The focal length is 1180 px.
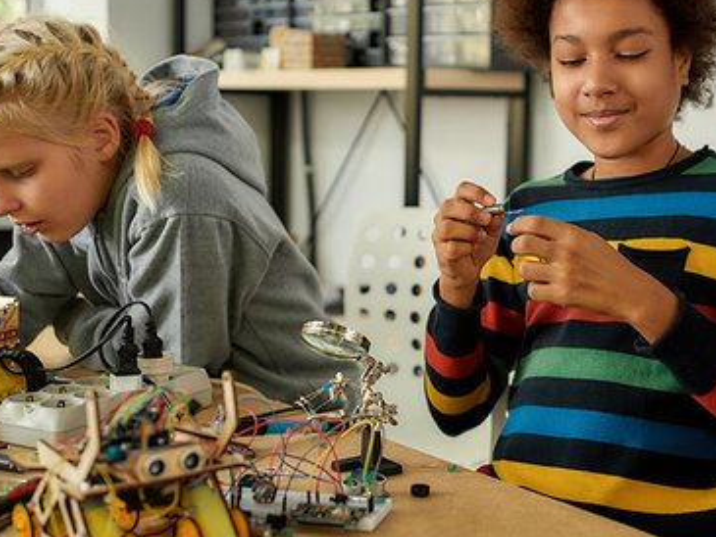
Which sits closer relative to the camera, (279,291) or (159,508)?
(159,508)

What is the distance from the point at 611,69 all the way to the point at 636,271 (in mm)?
280

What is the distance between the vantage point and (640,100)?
1165 mm

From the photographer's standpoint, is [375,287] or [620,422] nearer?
[620,422]

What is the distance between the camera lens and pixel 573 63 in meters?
1.19

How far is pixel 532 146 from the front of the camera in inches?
100

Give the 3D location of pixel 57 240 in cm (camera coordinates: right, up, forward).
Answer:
(-37, 4, 151)

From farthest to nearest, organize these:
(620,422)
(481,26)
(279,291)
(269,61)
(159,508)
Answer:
(269,61), (481,26), (279,291), (620,422), (159,508)

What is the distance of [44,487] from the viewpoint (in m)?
0.78

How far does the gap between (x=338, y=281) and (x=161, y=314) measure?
177cm

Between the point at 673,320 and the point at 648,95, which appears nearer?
the point at 673,320

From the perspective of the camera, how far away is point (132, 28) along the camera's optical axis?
3239 millimetres

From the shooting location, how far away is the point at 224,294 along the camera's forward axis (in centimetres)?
144

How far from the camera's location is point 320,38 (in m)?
2.83

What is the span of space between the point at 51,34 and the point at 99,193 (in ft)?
0.66

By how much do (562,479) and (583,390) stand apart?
0.09 m

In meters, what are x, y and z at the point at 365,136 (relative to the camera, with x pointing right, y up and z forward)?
(0.02, 0.35, 3.11)

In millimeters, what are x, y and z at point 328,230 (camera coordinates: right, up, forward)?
(-80, 106, 3278)

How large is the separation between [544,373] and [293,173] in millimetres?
2238

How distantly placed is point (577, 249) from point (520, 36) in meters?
0.47

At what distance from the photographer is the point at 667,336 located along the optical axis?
0.97 meters

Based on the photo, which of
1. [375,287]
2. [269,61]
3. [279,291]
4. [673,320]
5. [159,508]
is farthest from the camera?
[269,61]

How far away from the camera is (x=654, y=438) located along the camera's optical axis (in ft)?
3.71
